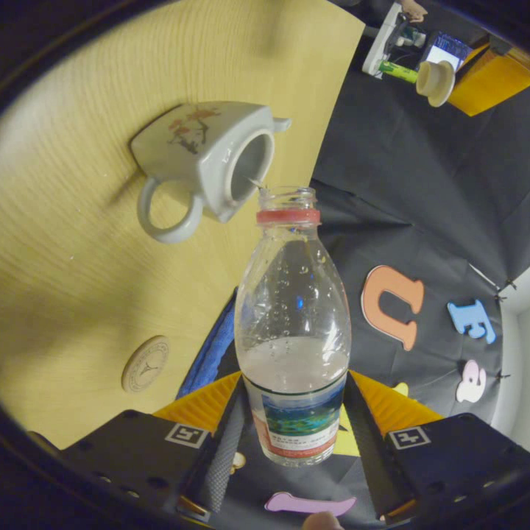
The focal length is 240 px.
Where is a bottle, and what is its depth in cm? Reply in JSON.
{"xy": [293, 315], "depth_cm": 9.6}
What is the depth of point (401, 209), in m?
1.002
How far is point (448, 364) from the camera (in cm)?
74.6
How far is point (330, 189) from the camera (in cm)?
101.5
